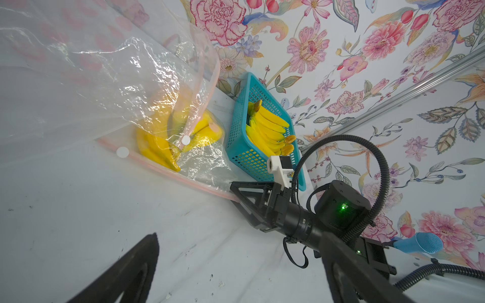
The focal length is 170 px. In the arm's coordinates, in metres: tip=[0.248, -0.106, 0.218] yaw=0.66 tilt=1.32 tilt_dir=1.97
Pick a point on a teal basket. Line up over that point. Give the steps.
Teal basket: pixel (246, 156)
Going straight down, the gripper lands at: (119, 281)
Offset right in the picture ≈ 0.165 m
Offset up in the picture ≈ 0.240 m
Picture right, in the arm's axes = (cos(yaw), sin(yaw)) = (cos(0.66), sin(0.66)) = (0.790, 0.613)
Picture up, in the arm's axes = (-sin(yaw), cos(yaw)) = (-0.613, 0.790)
Move = offset right × picture right + offset up × picture up = 0.165 × (0.790, 0.613) + 0.240 × (-0.613, 0.790) = (-0.017, 0.291) m
Target = tip + move = (0.248, -0.106) + (-0.017, 0.291) = (0.231, 0.185) m
Distance to move = √((-0.017)² + 0.291²) = 0.291 m
Already lined up (within 0.02 m)? 0.291 ≥ 0.02, so no
